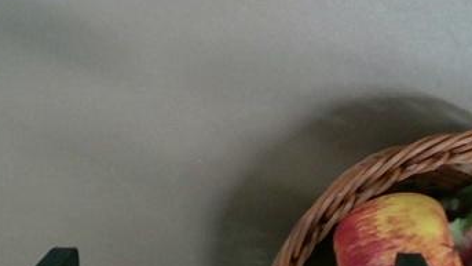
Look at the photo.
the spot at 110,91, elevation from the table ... 0.0 cm
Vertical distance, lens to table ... 32.6 cm
